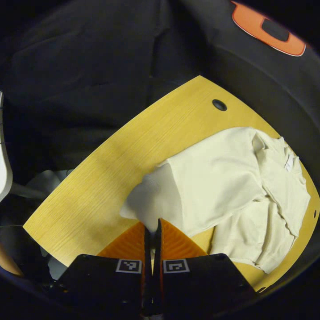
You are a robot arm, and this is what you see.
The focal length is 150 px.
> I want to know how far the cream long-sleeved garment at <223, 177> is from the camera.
27.1 centimetres.
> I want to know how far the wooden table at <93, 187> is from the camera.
23.4 centimetres.
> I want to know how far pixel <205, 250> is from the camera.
21.5 centimetres.
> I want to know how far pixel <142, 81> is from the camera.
60.9 centimetres.
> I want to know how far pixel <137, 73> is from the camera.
54.9 centimetres.
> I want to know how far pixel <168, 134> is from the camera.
31.1 centimetres.
